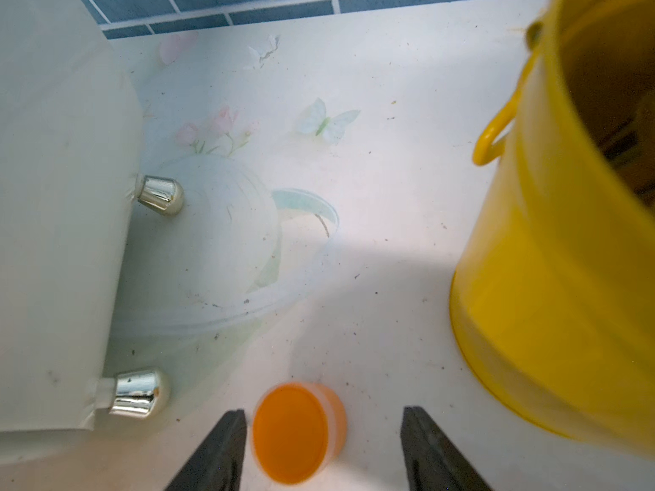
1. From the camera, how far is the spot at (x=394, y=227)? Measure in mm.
Around 170 millimeters
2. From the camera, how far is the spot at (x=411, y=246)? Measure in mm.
Around 163 millimeters
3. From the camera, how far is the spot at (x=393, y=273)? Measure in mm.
Around 159 millimeters
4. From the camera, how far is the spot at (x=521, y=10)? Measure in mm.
Around 219 millimeters
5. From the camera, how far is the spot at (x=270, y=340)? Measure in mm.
Around 160 millimeters
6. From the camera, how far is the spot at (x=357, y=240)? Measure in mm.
Around 173 millimeters
